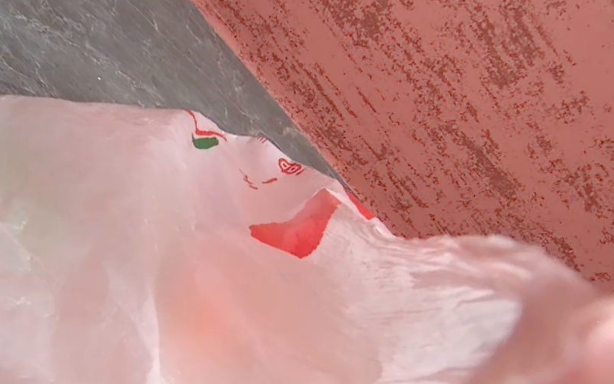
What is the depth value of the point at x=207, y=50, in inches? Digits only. 22.0
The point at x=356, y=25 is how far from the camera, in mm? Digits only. 617
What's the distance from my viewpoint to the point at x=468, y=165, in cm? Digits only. 69.5
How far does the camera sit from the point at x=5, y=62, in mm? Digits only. 321
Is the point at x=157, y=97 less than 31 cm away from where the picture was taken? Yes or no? No.
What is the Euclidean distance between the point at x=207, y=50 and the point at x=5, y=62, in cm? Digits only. 25.9
